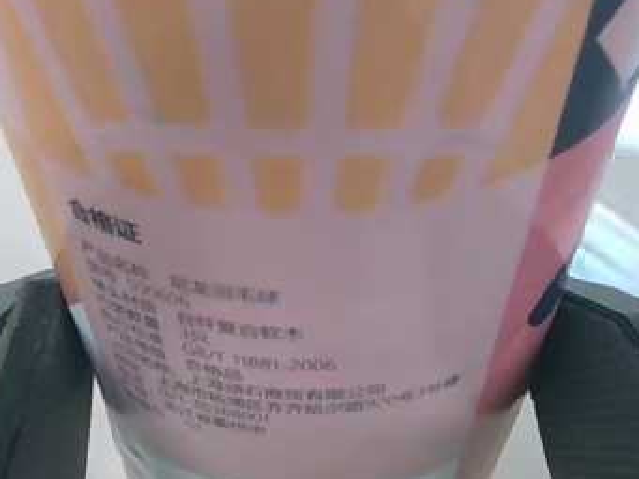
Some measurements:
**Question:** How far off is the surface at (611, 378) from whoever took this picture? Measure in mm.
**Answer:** 77 millimeters

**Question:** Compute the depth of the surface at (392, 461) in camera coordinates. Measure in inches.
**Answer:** 2.9 inches

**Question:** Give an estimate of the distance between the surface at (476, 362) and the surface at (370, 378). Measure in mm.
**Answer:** 11 millimeters

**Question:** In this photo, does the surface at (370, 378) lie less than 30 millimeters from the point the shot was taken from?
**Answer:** no

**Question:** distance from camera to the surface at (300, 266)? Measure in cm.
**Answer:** 5.7 centimeters

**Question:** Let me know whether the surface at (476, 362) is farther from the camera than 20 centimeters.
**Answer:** no

